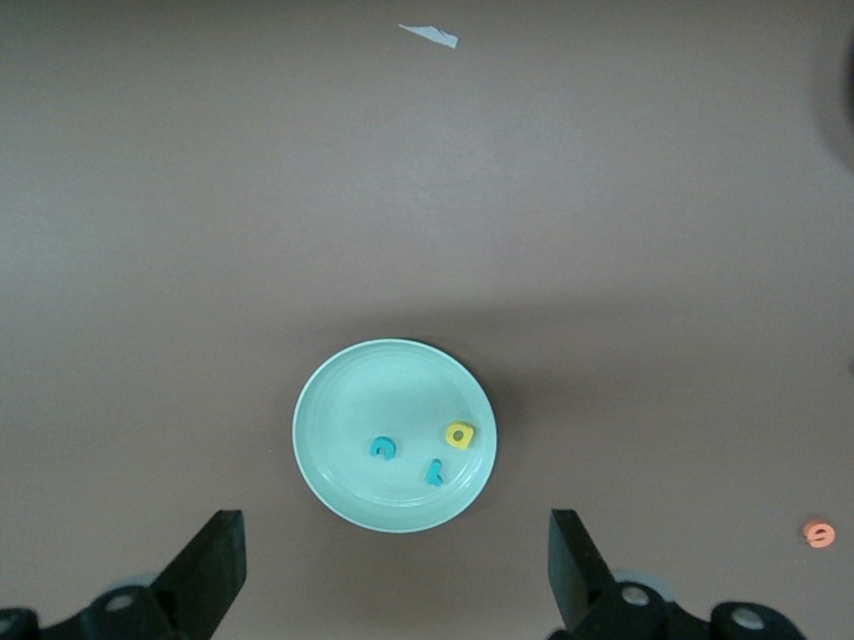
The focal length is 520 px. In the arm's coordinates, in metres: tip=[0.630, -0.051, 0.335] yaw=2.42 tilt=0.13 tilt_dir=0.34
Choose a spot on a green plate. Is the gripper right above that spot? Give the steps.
Green plate: at (354, 402)
Where the gripper would land: (442, 318)
Error right in the picture ≈ -0.089 m
Error up in the picture ≈ -0.082 m
Picture right, in the arm's axes = (cos(yaw), sin(yaw)) = (cos(2.42), sin(2.42)) = (-0.751, 0.661)
Picture up, in the arm's axes = (-sin(yaw), cos(yaw)) = (-0.661, -0.751)
Move = error right * picture right + error up * picture up = -0.089 * (-0.751, 0.661) + (-0.082) * (-0.661, -0.751) = (0.121, 0.003) m
Goal = tip + move = (0.630, -0.051) + (0.121, 0.003) = (0.751, -0.048) m
Length of the move = sqrt(0.121^2 + 0.003^2) = 0.121 m
Lined up (within 0.02 m)? 0.121 >= 0.02, so no
